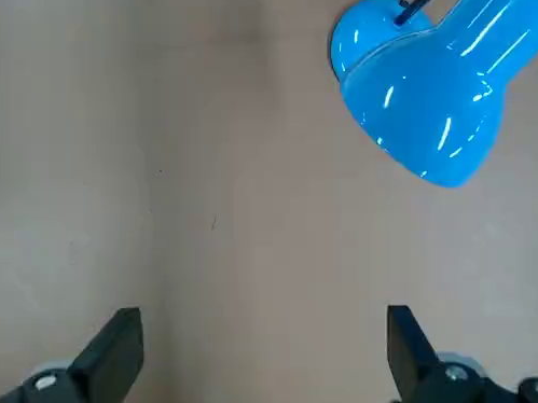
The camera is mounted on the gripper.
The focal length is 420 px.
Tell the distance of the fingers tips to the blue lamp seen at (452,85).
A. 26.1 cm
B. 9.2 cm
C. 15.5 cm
C. 15.5 cm
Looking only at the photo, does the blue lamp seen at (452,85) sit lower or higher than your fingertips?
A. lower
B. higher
B. higher
